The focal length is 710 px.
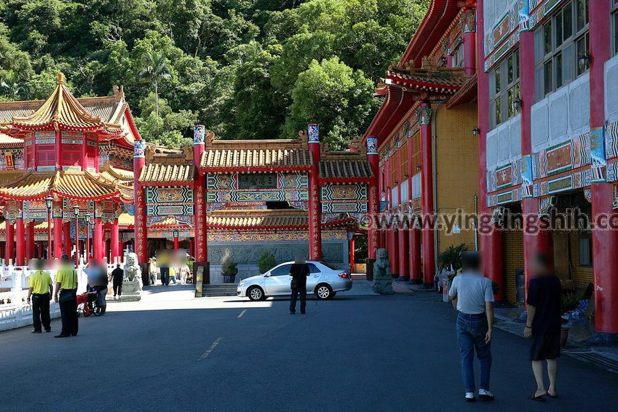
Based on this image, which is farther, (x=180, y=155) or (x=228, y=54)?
(x=228, y=54)

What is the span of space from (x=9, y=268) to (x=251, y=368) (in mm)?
24709

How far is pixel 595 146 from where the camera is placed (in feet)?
42.4

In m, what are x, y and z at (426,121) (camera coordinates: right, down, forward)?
(4.56, -3.29, 27.74)

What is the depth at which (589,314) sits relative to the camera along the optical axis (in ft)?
49.4

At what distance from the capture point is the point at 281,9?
79.1 metres

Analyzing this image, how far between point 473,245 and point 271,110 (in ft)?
109

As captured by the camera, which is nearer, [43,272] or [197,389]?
[197,389]

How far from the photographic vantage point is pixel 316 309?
2137 cm

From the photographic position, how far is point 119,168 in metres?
53.0

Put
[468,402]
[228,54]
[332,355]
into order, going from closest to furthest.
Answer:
[468,402]
[332,355]
[228,54]

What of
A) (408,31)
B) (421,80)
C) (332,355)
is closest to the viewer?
(332,355)

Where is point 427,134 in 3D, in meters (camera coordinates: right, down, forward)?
(4.57, -2.78, 27.61)

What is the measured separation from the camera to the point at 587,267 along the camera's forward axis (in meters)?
18.5

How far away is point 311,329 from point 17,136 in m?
32.4

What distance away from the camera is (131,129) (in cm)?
5969

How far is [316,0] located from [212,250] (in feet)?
89.0

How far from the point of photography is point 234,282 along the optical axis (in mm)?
36682

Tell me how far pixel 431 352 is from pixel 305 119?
38565 mm

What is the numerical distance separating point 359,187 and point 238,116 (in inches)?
946

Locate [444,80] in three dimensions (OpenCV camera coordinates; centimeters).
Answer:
(484, -450, 2560)

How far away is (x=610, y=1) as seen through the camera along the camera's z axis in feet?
41.8

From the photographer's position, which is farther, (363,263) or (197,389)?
(363,263)
